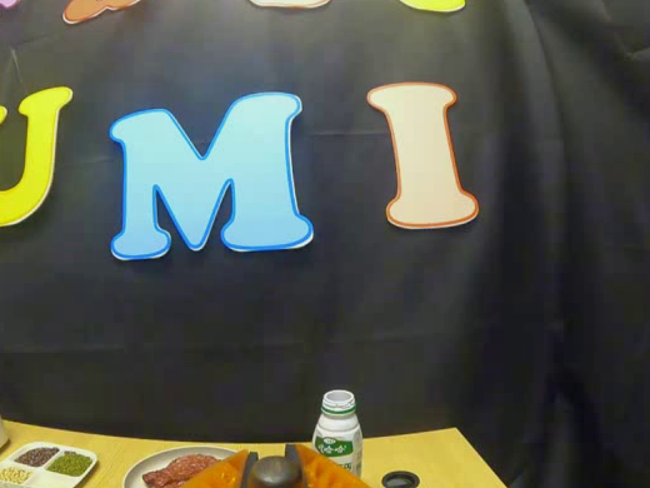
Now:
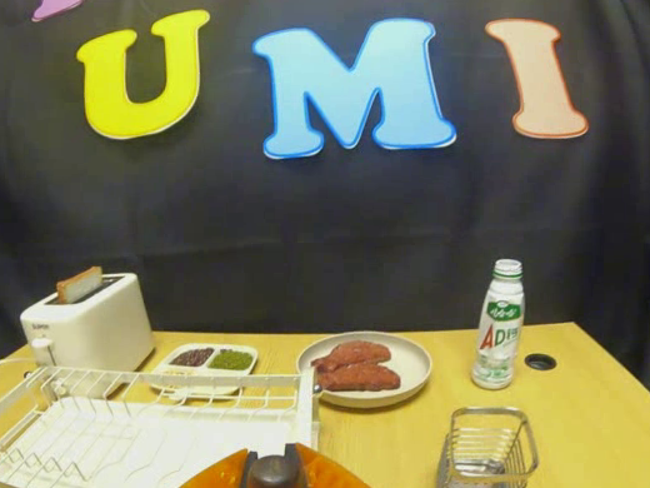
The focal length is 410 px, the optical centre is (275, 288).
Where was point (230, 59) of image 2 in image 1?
[90, 142]
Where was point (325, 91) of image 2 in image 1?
[175, 184]
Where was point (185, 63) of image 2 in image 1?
[43, 148]
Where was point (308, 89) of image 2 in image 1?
[157, 181]
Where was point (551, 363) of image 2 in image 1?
[413, 481]
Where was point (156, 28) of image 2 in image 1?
[24, 105]
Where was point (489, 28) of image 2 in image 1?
[371, 96]
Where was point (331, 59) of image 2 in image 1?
[185, 145]
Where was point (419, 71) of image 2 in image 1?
[278, 158]
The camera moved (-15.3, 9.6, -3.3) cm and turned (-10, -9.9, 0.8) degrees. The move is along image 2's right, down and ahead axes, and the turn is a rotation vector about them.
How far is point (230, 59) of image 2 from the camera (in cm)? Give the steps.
Same point in image 1: (90, 142)
Lens distortion: too large to triangulate
Estimated depth ~ 67.7 cm
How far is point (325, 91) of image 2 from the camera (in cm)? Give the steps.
Same point in image 1: (175, 184)
Lens distortion: too large to triangulate
Estimated depth ~ 66.5 cm
